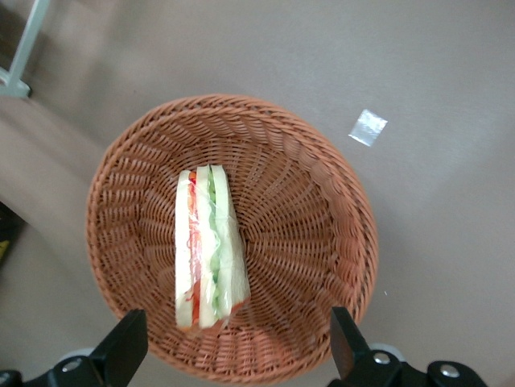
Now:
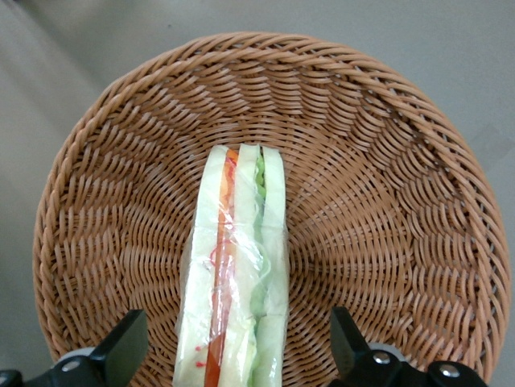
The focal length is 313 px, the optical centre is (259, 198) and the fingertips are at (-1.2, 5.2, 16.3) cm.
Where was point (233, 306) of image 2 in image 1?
[201, 268]
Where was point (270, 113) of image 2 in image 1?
[214, 138]
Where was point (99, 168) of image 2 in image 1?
[114, 201]
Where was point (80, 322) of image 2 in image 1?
[129, 299]
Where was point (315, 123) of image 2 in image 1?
[245, 139]
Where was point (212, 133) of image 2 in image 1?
[180, 160]
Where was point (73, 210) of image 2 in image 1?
[106, 232]
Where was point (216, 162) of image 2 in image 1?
[183, 183]
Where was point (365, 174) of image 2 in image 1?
[285, 166]
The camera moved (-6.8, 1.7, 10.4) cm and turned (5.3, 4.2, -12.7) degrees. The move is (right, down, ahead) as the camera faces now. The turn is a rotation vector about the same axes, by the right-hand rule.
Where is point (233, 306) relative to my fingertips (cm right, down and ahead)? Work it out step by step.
Same point in image 1: (201, 268)
Lens distortion: small
Corrected for the turn = (201, 268) rotated by (-5.3, -4.2, 12.7) degrees = (157, 283)
Shift in x = 157 - 233 = -76 px
Pixels from centre = 157 - 259 = -102 px
Depth = (focal length * move right - pixels from centre * move ahead) / shift = (313 * (-6.8) - (-102) * 10.4) / (-76) = (-2128.4 - (-1060.8)) / (-76) = -1067.6 / (-76) = 14.0 cm
Right of the camera = (x - centre x) * depth / focal length = (233 - 259) * 14.0 / 313 = -1.2 cm
Down from the camera = (y - centre y) * depth / focal length = (306 - 198) * 14.0 / 313 = 4.8 cm
From the fingertips = (right, down, depth) - fingertips = (-1.2, 4.8, 14.0) - (-1.2, 5.2, 16.3) = (0.0, -0.4, -2.3) cm
Between the fingers? yes
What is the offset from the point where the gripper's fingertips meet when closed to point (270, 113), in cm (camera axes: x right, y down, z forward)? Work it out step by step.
Same point in image 1: (214, 138)
Lens distortion: small
Corrected for the turn = (214, 138) rotated by (-5.3, -4.2, 12.7) degrees = (202, 156)
Shift in x = 202 - 270 = -68 px
Pixels from centre = 202 - 259 = -57 px
Depth = (focal length * move right - pixels from centre * move ahead) / shift = (313 * (-6.8) - (-57) * 10.4) / (-68) = (-2128.4 - (-592.8)) / (-68) = -1535.6 / (-68) = 22.6 cm
Right of the camera = (x - centre x) * depth / focal length = (270 - 259) * 22.6 / 313 = 0.8 cm
Down from the camera = (y - centre y) * depth / focal length = (113 - 198) * 22.6 / 313 = -6.1 cm
From the fingertips = (right, down, depth) - fingertips = (0.8, -6.1, 22.6) - (-1.2, 5.2, 16.3) = (2.0, -11.3, 6.3) cm
Between the fingers? no
